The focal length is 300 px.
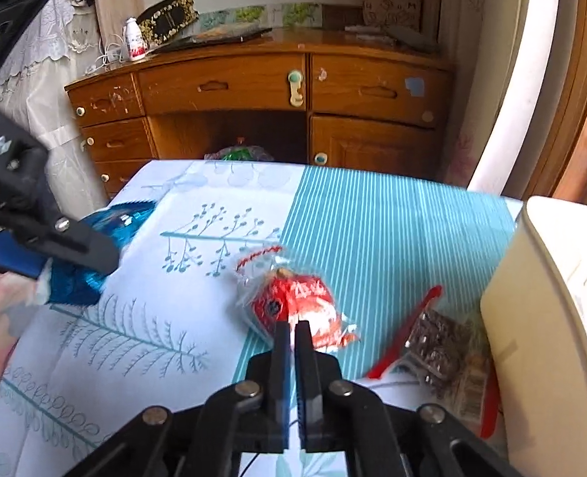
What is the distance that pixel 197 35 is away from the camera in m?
0.64

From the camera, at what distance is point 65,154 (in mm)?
868

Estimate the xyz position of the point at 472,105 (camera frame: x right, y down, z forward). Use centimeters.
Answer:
(34.5, -26.0, 45.5)

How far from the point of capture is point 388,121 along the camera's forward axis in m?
0.67

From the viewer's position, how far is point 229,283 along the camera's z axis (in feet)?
0.69

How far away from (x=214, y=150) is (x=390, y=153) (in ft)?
2.58

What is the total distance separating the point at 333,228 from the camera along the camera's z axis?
246 mm

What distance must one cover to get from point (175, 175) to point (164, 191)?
29 mm

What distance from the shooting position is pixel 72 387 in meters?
0.15

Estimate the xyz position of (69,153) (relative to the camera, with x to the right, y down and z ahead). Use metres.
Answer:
(-0.875, -0.345, 0.883)

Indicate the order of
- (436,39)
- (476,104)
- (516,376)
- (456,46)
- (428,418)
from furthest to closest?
1. (436,39)
2. (456,46)
3. (476,104)
4. (516,376)
5. (428,418)

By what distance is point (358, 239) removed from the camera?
23.7 cm

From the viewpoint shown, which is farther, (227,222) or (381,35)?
(381,35)

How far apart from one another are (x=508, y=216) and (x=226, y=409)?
31.7 centimetres

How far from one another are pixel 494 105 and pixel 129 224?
52.7 cm

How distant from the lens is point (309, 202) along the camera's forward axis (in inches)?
10.66

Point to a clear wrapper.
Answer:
(294, 300)

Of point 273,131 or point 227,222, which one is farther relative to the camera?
point 273,131
